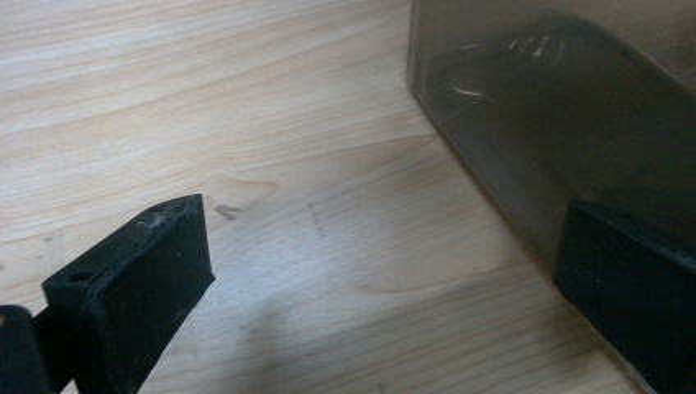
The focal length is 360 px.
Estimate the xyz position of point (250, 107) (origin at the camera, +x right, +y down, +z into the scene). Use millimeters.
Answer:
(-45, -42, 164)

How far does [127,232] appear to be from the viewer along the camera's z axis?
2.71 inches

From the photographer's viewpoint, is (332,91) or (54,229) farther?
(332,91)

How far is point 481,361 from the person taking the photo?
4.44 inches

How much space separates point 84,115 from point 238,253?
0.104 m

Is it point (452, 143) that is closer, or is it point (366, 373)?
point (366, 373)

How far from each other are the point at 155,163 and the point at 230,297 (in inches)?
2.71

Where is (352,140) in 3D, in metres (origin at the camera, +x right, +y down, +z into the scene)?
(0.002, -0.025, 0.156)

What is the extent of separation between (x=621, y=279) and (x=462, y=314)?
0.187 feet

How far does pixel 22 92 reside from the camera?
0.168 m

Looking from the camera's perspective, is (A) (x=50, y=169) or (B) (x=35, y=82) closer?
(A) (x=50, y=169)

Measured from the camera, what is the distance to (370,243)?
5.20 inches

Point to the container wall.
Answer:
(526, 123)

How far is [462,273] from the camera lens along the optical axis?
127 millimetres

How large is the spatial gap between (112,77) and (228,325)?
13.8 centimetres

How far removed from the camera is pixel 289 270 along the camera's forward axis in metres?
0.127

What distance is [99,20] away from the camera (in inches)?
7.63

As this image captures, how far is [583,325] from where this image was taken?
119 mm
